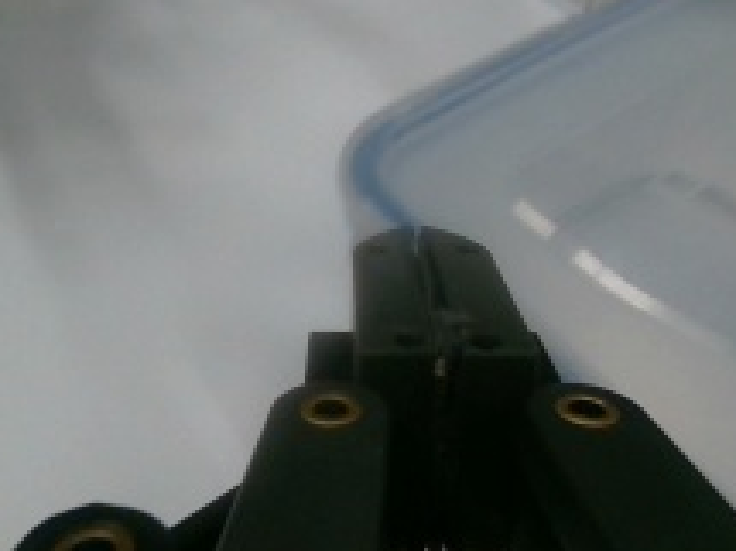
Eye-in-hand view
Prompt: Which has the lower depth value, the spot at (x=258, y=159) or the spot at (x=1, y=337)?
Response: the spot at (x=1, y=337)

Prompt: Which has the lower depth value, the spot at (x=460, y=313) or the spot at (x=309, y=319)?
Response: the spot at (x=460, y=313)

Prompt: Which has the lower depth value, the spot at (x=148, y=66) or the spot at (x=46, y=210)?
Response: the spot at (x=46, y=210)

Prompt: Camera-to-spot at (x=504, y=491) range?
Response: 8.0 centimeters

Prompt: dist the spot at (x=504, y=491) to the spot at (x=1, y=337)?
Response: 16.0 centimeters

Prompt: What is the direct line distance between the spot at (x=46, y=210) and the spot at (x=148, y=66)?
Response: 7.4 centimeters

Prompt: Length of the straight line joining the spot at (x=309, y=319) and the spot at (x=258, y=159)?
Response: 6.5 centimeters

